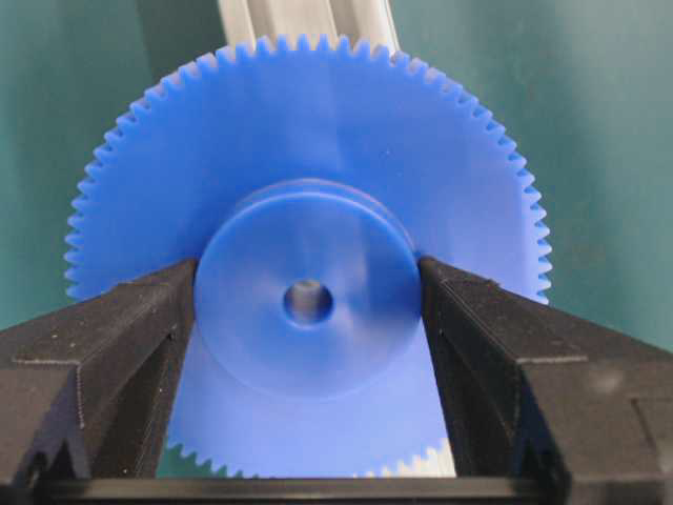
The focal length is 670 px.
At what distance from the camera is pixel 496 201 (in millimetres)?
165

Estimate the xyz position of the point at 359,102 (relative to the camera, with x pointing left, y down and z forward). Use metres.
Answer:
(-0.008, -0.035, 0.160)

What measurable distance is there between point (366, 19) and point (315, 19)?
0.016 metres

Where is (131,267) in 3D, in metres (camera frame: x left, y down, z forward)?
(0.050, 0.005, 0.175)

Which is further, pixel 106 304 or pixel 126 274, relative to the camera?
pixel 126 274

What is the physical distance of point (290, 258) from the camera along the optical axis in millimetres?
156

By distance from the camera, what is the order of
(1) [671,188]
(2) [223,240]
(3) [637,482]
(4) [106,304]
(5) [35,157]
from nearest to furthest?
(3) [637,482], (4) [106,304], (2) [223,240], (1) [671,188], (5) [35,157]

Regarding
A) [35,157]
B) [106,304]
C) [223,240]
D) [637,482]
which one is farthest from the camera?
[35,157]

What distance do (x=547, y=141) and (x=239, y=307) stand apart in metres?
0.121

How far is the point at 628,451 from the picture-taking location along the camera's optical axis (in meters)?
0.084

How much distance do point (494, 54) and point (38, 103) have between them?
0.549 ft

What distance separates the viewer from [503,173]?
0.163 m

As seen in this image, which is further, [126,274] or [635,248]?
[635,248]

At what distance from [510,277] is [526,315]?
0.056 metres

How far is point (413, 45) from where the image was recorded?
22.3cm

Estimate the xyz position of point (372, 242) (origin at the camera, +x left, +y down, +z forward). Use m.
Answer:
(-0.011, -0.001, 0.154)

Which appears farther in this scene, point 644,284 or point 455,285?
point 644,284

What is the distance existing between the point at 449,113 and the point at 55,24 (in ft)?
0.539

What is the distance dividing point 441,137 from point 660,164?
0.094 metres

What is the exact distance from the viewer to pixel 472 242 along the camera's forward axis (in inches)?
6.62

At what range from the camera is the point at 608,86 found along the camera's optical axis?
0.213 metres

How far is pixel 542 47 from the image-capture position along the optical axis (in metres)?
0.216

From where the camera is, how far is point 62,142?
25.2cm
